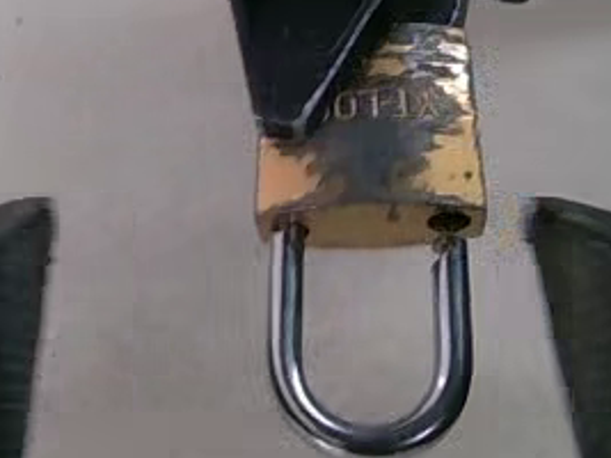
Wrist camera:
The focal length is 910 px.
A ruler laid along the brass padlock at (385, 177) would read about 1.6 inches.
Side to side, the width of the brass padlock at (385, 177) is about 0.8 inches.
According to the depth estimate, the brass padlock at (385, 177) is 3.7 inches from the camera.
